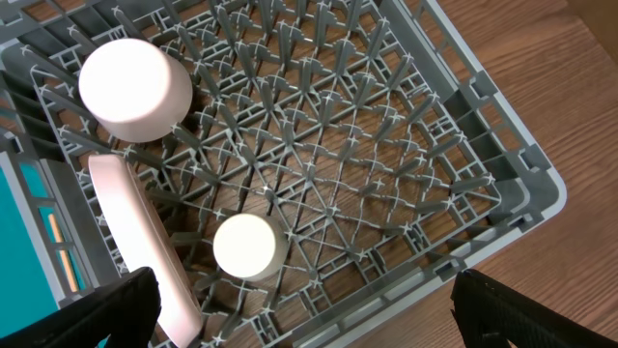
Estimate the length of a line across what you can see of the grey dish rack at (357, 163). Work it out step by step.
Real span ≈ 55.3 cm
Opposite edges: (45, 173), (557, 173)
Apparent span = 557 − 45 = 512 px
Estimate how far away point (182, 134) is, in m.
0.35
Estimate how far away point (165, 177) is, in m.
0.40
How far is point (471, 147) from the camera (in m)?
0.41
